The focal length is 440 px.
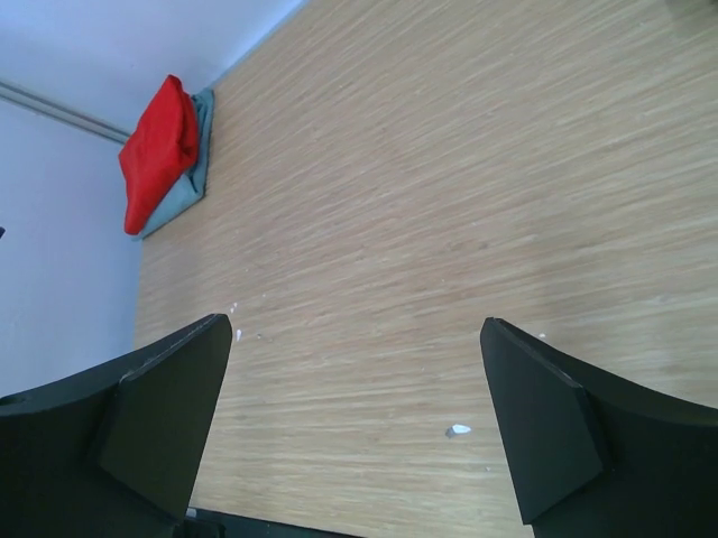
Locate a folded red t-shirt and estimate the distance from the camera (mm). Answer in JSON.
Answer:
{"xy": [159, 151], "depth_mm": 731}

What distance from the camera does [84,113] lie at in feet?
2.826

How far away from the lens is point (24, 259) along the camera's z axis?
0.762 meters

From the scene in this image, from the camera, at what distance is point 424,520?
37.1 cm

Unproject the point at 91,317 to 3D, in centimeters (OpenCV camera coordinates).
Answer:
(-50.9, 9.3, 82.3)

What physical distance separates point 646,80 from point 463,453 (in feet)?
1.045

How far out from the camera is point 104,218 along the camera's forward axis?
880mm

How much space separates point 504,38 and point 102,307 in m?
0.820

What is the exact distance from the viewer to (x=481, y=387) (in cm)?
35.9

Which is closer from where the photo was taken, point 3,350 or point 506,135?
point 506,135

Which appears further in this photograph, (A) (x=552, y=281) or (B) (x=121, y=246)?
(B) (x=121, y=246)

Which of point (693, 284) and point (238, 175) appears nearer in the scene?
point (693, 284)

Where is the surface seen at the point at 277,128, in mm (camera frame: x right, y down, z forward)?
(-119, -201, 628)

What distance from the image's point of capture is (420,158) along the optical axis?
17.52 inches

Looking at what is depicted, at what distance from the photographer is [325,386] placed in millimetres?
473

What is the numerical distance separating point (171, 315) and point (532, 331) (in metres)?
0.602

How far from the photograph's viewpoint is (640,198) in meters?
0.308

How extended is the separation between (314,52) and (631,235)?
479mm
